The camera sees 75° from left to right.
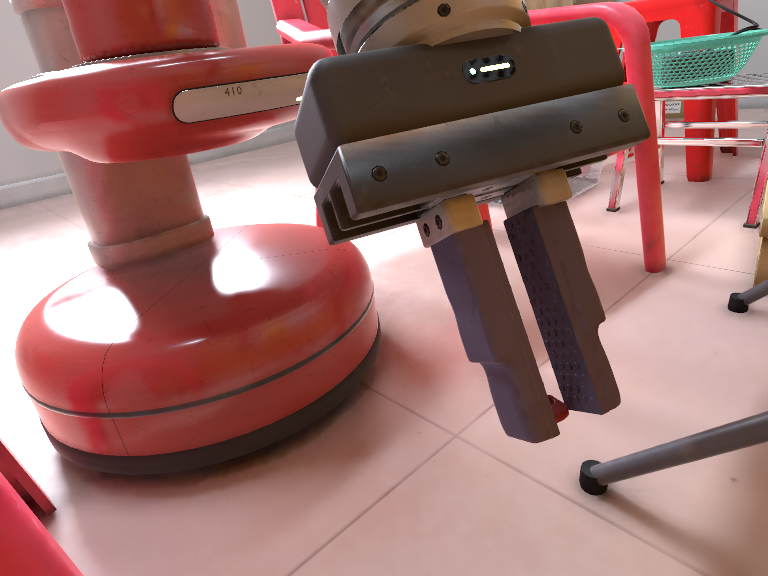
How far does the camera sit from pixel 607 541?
435 millimetres

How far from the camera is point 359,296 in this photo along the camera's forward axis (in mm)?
652

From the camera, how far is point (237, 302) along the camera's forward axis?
0.580 metres

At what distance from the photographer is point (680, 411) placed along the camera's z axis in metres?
0.567

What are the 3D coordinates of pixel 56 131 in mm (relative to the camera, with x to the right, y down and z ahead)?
(-322, -154, 494)

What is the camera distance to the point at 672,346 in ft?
2.237

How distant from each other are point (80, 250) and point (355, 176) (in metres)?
1.643

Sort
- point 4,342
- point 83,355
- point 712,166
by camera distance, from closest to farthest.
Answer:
1. point 83,355
2. point 4,342
3. point 712,166

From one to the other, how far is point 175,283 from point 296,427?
0.832ft

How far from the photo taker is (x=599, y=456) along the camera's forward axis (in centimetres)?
52.2

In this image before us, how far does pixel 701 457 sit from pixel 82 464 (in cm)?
62.3

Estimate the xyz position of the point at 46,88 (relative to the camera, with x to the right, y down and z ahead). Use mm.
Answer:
(-314, -186, 467)

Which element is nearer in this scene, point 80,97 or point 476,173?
point 476,173

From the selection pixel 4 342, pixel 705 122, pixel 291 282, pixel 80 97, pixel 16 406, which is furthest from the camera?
pixel 705 122

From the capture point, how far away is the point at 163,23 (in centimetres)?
49.2

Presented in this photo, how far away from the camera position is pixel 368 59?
0.146 metres

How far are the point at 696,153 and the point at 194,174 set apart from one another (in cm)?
217.4

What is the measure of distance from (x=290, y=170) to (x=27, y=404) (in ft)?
5.578

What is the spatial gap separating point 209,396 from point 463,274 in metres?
0.433

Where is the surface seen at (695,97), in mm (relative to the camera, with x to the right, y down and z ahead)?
(643, -393, 1037)

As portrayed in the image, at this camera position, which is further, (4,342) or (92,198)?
(4,342)

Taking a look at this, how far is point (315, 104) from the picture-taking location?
0.146m

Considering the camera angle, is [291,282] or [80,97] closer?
[80,97]
